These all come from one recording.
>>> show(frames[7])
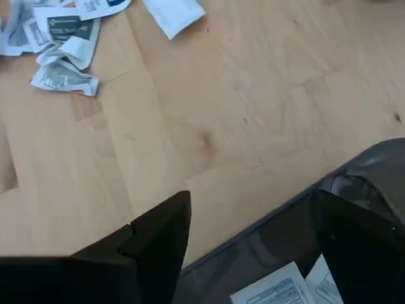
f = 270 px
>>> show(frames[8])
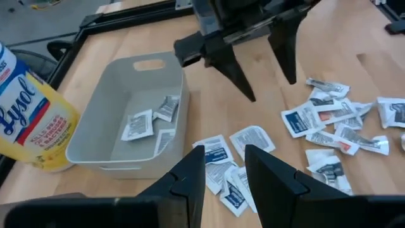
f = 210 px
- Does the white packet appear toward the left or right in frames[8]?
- Right.
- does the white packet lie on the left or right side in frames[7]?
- Left.
